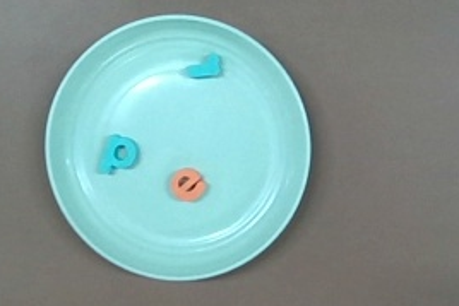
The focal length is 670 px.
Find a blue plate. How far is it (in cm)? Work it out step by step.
Position in the image: (175, 93)
Opposite edges: (178, 16), (178, 279)
Apparent span = 279 - 16 = 263 px
Physical span: about 19.7 cm
Distance from the camera = focal length * physical span / apparent span = 670 * 19.7 / 263 = 50.2 cm
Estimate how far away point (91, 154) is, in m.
0.51
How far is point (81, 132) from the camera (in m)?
0.51
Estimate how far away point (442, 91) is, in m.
0.50
